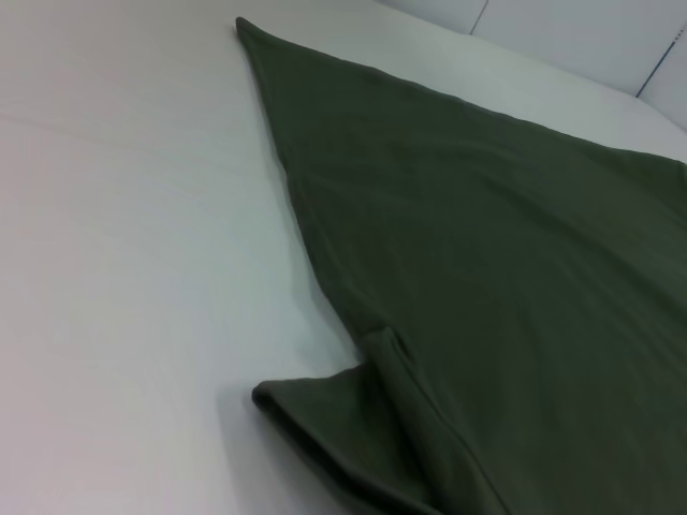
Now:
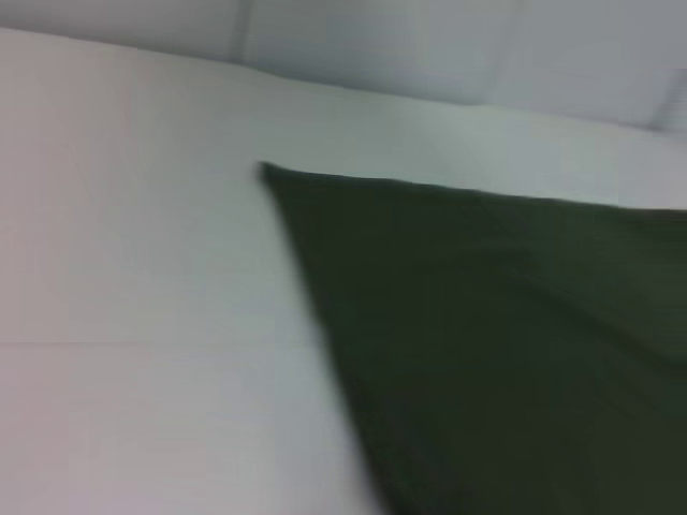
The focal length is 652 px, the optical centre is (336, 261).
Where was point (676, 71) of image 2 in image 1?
[669, 38]
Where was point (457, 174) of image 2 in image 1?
[441, 83]
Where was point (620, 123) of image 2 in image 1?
[606, 83]
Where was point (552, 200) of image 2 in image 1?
[531, 124]
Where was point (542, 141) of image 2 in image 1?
[529, 78]
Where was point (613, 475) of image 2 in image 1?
[557, 342]
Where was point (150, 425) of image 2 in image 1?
[85, 201]
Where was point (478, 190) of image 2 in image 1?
[460, 99]
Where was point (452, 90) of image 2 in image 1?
[447, 15]
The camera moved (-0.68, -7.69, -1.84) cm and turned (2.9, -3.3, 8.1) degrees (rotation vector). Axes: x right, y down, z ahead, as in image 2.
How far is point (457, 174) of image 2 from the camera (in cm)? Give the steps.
Match in image 1: (441, 83)
Lens distortion: small
Without the rotation = (441, 83) rotated by (-2.9, 3.3, -8.1) degrees = (454, 101)
Disparity in y = 101 - 174 = -73 px
Pixels from centre = 101 - 261 = -160 px
Depth = (focal length * move down - pixels from centre * move ahead) / disparity = (652 * (-7.69) - (-160) * (-1.84)) / (-73) = (-5013.88 - 294.4) / (-73) = -5308.28 / (-73) = 72.7 cm
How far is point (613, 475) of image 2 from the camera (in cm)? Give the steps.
Match in image 1: (557, 342)
Lens distortion: small
Without the rotation = (557, 342) rotated by (-2.9, 3.3, -8.1) degrees = (613, 342)
Disparity in y = 342 - 475 = -133 px
Pixels from centre = 342 - 261 = 81 px
Depth = (focal length * move down - pixels from centre * move ahead) / disparity = (652 * (-7.69) - 81 * (-1.84)) / (-133) = (-5013.88 - (-149.04)) / (-133) = -4864.84 / (-133) = 36.6 cm
